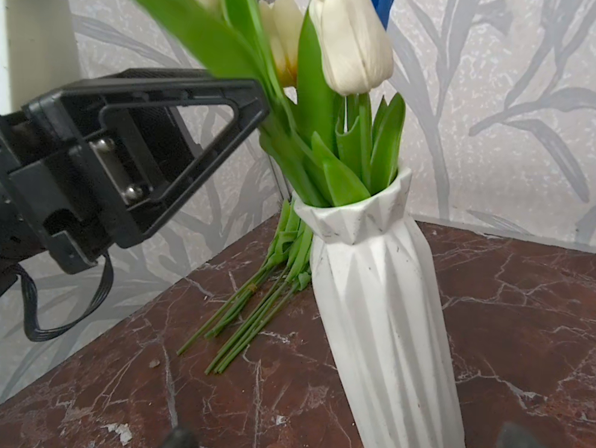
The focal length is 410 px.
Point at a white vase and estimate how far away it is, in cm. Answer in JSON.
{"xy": [371, 260], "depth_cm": 22.6}
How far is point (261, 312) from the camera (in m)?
0.559
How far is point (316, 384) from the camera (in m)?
0.435
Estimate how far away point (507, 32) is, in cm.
49.2
